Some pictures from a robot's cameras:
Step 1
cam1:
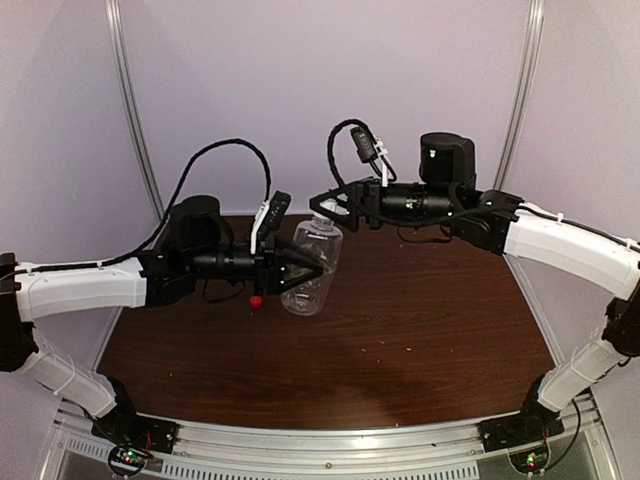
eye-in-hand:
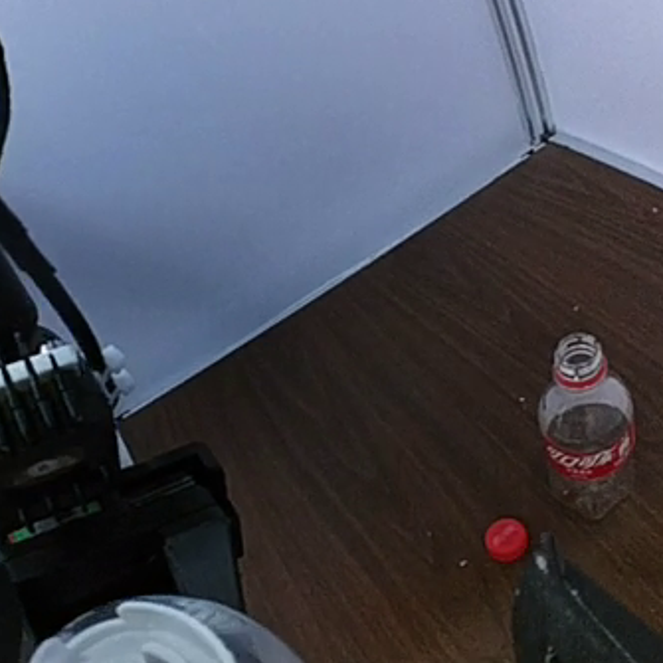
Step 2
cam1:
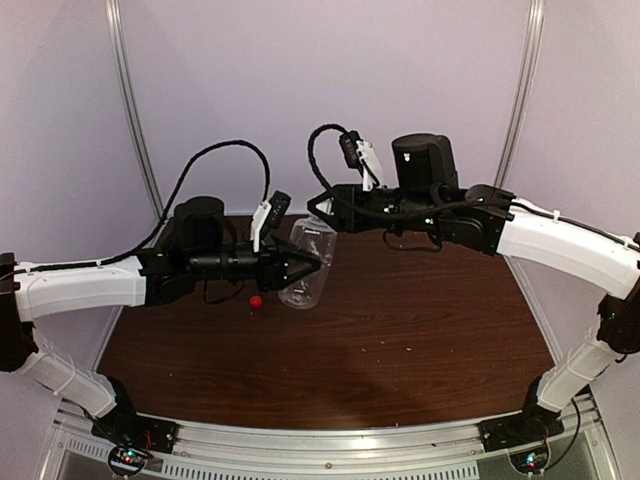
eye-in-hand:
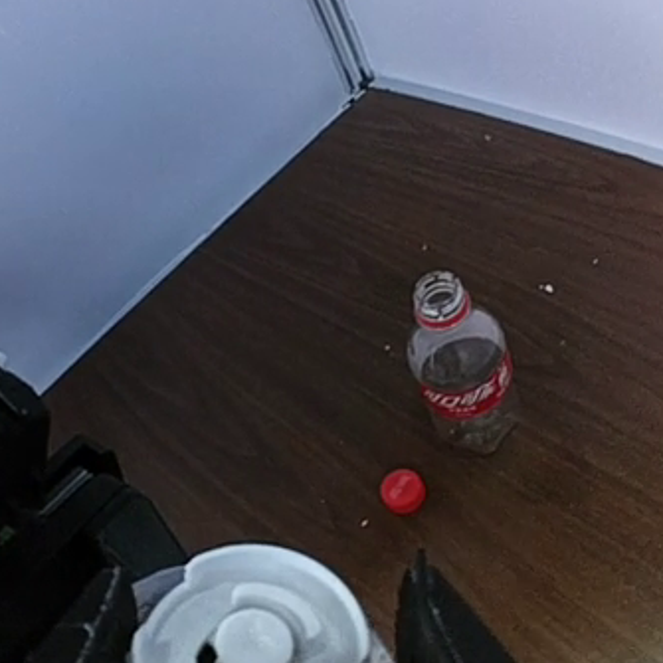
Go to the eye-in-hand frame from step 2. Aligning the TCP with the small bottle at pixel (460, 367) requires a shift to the right.
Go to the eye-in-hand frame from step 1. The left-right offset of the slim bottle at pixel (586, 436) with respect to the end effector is 7.6 in right.
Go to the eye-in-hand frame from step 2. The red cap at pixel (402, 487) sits 14.7 in from the gripper's fingertips.
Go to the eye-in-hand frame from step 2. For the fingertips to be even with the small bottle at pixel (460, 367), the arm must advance 10.0 in.
